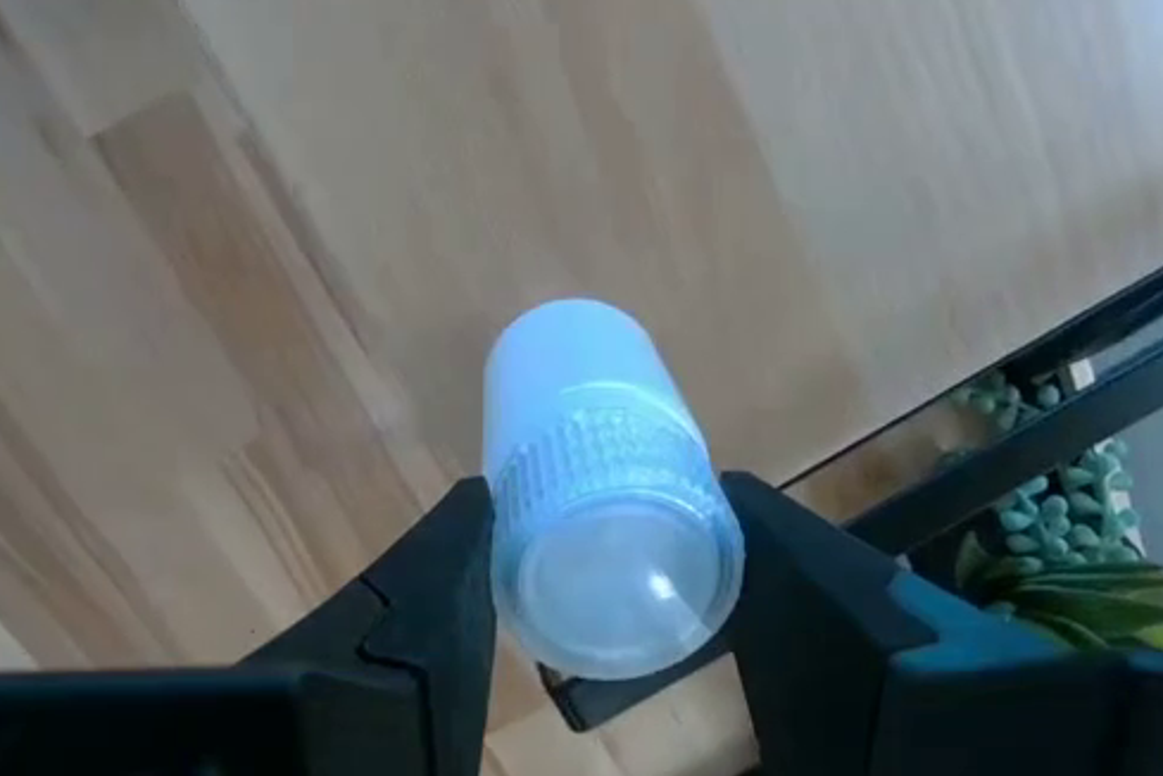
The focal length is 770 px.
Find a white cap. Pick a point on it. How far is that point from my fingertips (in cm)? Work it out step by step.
Where the fingertips would meet: pixel (614, 509), depth: about 10.9 cm
White cap: pixel (619, 539), depth: about 8.7 cm
Forward = object depth - fingertip depth = 8.7 - 10.9 = -2.2 cm
Right of the fingertips: about -0.1 cm
Down from the fingertips: about 0.0 cm
Straight-line distance = sqrt(forward^2 + right^2 + down^2) = sqrt((-2.2)^2 + (-0.1)^2 + 0.0^2) = 2.2 cm
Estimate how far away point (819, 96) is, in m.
0.147
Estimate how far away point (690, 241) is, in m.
0.150
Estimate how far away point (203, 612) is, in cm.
31.0
